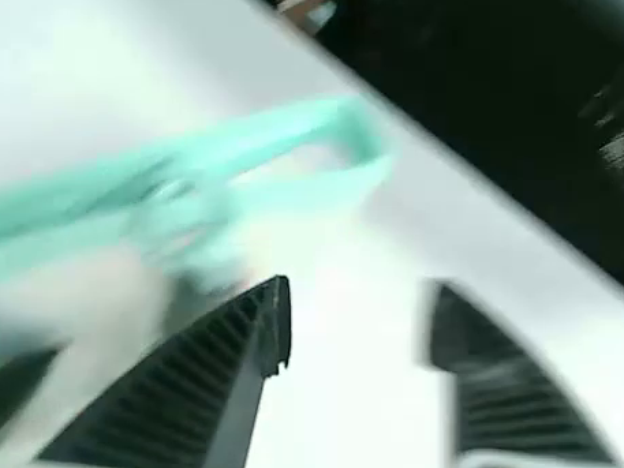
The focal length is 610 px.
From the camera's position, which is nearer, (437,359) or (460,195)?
(437,359)

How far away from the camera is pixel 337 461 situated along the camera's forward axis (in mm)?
323

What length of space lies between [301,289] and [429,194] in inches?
5.01

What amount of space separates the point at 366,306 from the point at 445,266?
67 mm

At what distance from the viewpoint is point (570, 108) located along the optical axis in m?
0.43

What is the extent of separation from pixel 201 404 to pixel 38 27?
389mm

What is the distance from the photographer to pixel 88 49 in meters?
0.41

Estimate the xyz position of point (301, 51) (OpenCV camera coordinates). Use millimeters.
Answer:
(-8, -141, 469)

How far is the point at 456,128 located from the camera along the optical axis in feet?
1.78

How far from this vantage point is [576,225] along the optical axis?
514 mm

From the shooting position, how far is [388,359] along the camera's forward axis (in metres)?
0.36

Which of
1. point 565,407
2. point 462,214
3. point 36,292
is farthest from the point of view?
point 462,214

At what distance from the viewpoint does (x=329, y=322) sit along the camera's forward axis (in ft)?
1.18

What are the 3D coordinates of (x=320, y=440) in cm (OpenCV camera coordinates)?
(0.4, 10.6, 32.5)

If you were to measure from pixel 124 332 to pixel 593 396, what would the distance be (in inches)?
11.17

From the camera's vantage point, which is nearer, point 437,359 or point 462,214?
point 437,359

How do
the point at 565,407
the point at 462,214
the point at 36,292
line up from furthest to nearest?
the point at 462,214 → the point at 36,292 → the point at 565,407

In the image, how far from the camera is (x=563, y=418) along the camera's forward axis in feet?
0.32

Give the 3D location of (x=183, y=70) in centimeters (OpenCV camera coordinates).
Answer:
(-8.9, -11.4, 42.5)

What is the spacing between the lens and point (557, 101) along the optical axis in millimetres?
438

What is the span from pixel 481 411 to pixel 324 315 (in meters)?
0.26

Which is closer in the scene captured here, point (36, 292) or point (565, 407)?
point (565, 407)

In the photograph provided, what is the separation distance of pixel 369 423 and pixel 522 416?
0.818 feet
